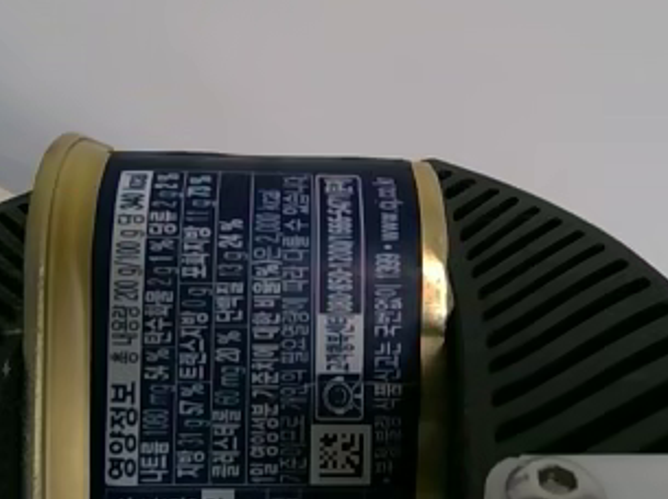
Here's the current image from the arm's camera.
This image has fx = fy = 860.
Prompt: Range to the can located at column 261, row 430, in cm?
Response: It's about 10.1 cm away.

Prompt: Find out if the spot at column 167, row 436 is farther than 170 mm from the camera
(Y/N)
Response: N.

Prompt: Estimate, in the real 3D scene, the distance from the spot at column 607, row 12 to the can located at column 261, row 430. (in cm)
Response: My estimate is 53.4 cm.

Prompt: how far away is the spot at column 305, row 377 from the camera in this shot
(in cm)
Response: I'd estimate 10.1 cm.

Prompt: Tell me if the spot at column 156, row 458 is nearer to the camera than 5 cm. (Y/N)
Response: N.

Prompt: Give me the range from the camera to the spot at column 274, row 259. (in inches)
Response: Somewhere near 4.0 in.

